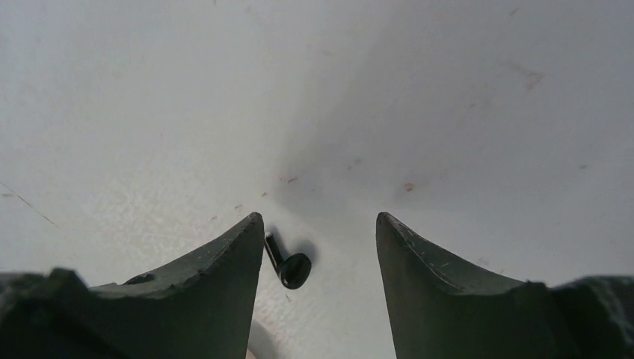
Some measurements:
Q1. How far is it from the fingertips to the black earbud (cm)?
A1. 3.3

